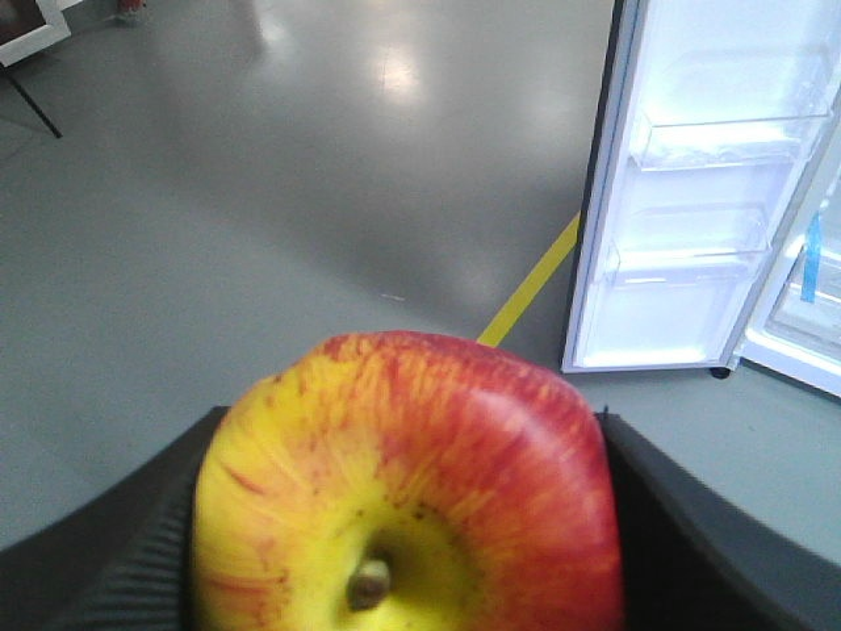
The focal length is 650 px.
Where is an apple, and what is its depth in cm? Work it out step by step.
Position in the image: (409, 488)
Opposite edges: (197, 481), (610, 481)
Apparent size = 610 − 197 = 413 px
Physical size ≈ 5.9 cm
Depth = focal length × physical size / apparent size = 650 × 5.9 / 413 = 9.3 cm
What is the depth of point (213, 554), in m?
0.09
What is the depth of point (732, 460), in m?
1.41
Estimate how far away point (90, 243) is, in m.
2.08
